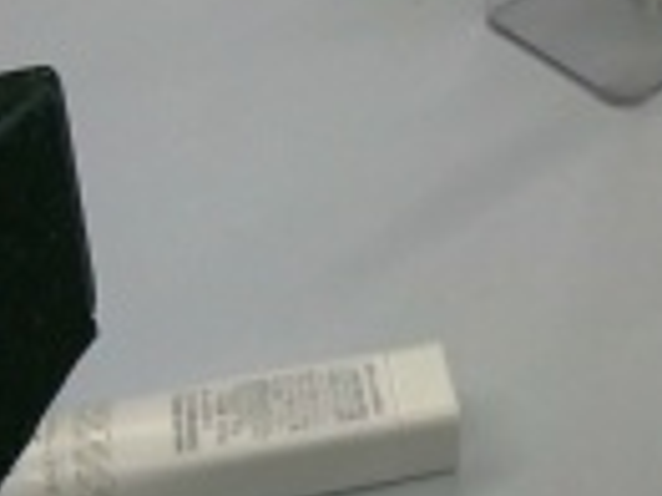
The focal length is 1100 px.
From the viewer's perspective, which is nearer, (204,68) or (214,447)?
(214,447)

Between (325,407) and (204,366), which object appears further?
(204,366)

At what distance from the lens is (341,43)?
0.322 m

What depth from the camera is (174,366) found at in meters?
0.248

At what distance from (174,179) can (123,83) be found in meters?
0.045

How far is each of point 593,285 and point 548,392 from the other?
32 mm

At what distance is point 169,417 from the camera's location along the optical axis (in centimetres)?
21.2

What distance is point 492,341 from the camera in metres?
0.241

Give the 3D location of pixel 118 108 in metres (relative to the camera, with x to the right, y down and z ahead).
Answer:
(-0.056, -0.039, 0.312)

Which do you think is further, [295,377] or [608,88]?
[608,88]

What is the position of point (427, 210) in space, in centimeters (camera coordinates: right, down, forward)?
(2.4, -0.9, 27.1)

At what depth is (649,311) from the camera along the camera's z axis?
9.48 inches

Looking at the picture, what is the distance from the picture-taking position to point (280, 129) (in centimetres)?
29.8

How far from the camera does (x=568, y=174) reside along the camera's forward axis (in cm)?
27.3

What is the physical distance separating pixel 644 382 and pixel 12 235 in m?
0.175

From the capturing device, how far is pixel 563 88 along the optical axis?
29.7cm

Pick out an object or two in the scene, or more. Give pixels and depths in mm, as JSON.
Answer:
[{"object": "small white tube", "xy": [224, 447], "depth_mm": 207}]

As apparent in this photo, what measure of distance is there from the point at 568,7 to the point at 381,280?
0.091m
